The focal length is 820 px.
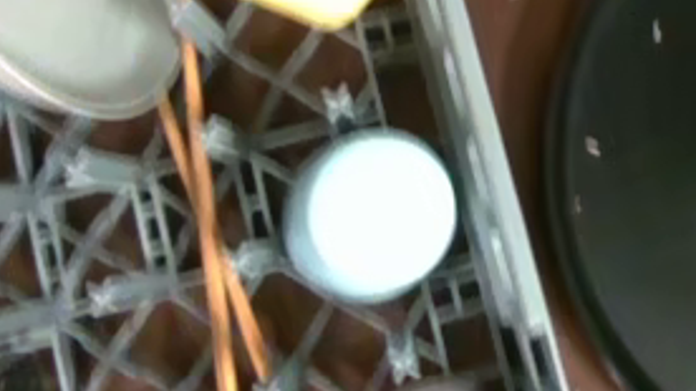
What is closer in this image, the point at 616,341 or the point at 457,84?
the point at 457,84

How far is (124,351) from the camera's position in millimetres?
416

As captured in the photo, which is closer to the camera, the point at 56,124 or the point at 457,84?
the point at 457,84

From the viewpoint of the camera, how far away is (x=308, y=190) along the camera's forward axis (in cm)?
31.9

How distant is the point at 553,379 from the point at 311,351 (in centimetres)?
13.7

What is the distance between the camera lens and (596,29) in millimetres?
412

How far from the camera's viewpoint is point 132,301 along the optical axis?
1.326 ft

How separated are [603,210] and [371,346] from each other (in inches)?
5.32

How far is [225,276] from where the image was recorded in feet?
1.268

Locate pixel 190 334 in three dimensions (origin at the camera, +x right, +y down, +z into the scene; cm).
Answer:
(-7.5, 6.6, 42.3)

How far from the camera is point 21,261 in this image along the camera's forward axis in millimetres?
422

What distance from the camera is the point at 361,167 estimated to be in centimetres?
31.5

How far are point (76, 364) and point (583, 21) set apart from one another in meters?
0.303

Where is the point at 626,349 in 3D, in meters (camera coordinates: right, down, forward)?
(0.140, 0.077, 0.407)

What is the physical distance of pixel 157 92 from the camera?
14.23 inches

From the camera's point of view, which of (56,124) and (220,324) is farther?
(56,124)

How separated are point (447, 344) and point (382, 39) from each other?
0.512 feet

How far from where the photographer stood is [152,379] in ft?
1.345

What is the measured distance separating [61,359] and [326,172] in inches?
6.97

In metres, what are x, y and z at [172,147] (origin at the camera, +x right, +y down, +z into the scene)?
(-0.081, -0.024, 0.403)

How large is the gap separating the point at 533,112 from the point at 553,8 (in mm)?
57
